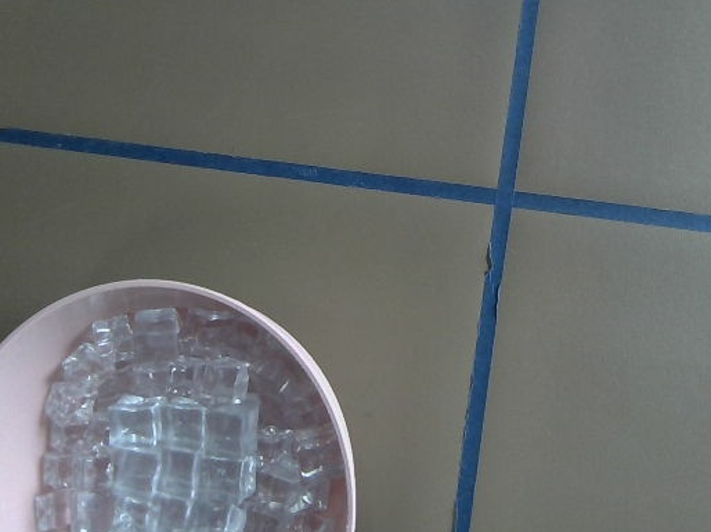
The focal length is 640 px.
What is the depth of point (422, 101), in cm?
39.7
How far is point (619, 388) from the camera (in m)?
0.371
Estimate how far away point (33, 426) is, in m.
0.349
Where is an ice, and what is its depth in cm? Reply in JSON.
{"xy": [134, 418], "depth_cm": 33.4}
